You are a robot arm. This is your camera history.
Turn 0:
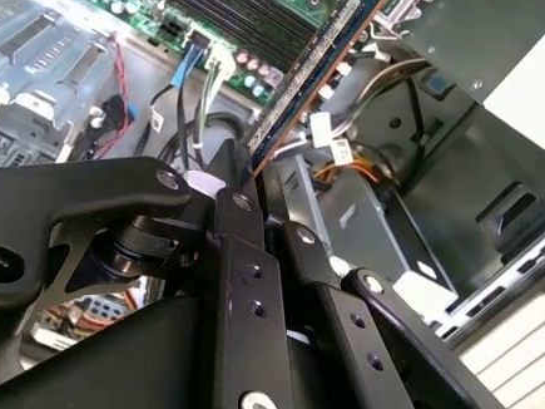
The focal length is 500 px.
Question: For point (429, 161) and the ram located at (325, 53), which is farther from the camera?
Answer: That's point (429, 161).

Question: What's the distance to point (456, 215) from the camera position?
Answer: The depth is 35.9 cm.

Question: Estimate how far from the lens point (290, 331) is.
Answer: That's 9.7 cm.

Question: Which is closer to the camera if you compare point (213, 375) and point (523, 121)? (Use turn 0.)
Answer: Pretty sure it's point (213, 375).

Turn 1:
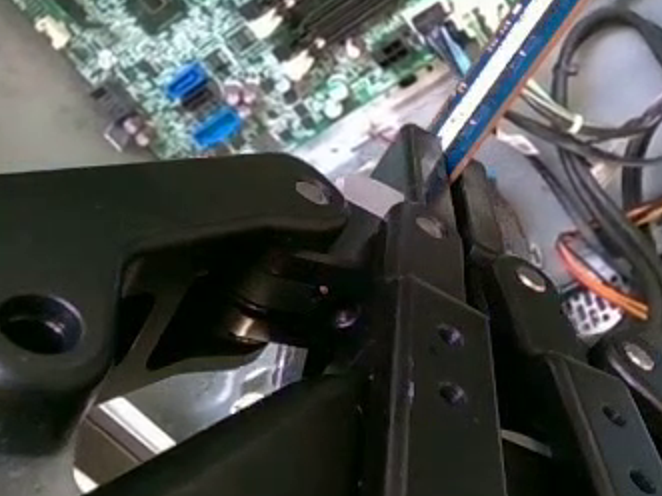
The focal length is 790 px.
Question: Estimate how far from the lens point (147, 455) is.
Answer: Estimated at 25.1 cm.

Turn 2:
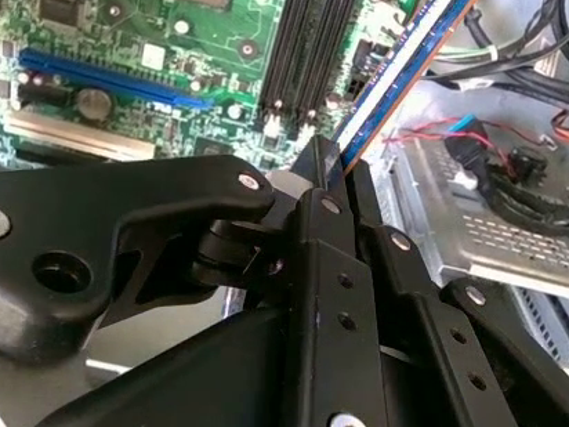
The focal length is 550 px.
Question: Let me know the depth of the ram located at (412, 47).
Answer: 14.7 cm or so.

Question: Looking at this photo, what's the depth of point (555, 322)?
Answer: 31.4 cm or so.

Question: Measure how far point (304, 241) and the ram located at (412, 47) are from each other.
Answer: It comes to 7.5 cm.

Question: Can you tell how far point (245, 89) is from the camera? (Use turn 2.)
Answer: 32.1 cm, roughly.

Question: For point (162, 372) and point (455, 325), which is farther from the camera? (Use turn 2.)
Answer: My answer is point (455, 325).

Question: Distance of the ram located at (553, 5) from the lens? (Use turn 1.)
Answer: 14.7 cm.

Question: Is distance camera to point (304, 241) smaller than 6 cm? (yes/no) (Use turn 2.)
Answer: no

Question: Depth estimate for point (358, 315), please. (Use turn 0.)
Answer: That's 9.6 cm.

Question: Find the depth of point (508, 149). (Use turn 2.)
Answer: It's 32.9 cm away.

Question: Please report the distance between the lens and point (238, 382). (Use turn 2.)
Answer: Approximately 7.2 cm.

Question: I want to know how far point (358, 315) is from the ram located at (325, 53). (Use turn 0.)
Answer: Straight line: 7.4 cm.

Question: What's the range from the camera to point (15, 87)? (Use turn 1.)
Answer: Somewhere near 31.0 cm.

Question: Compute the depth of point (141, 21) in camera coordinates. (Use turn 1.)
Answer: Approximately 33.1 cm.

